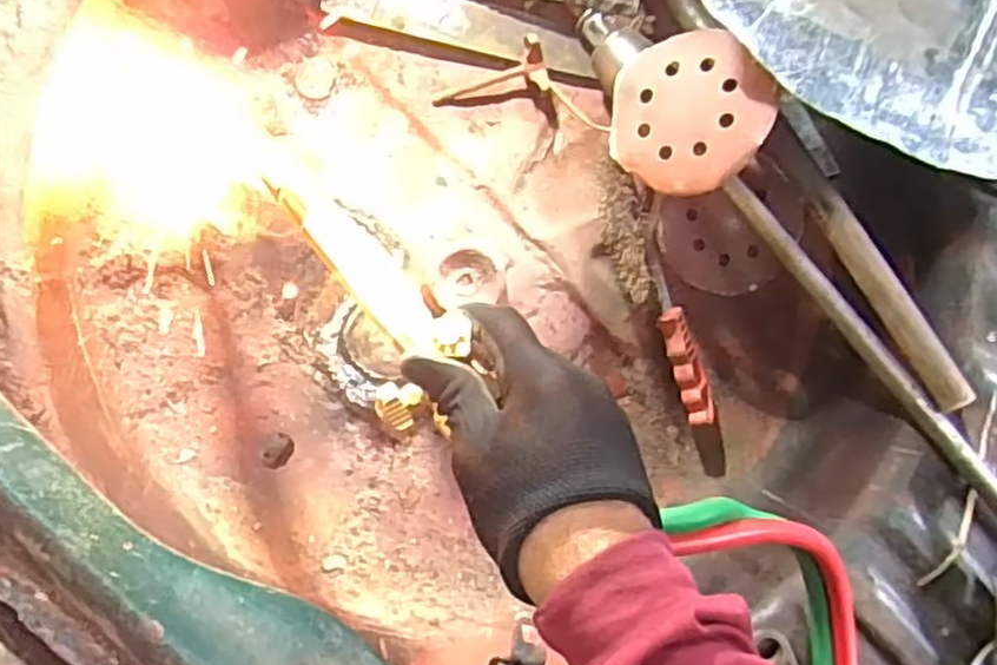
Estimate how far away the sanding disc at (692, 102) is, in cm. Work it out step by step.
Opposite edges: (610, 111), (778, 111)
Actual size: about 11.7 cm
Size in pixels = 778 - 610 = 168 px
Focal length: about 800 px
Depth = focal length * actual size / size in pixels = 800 * 11.7 / 168 = 55.7 cm
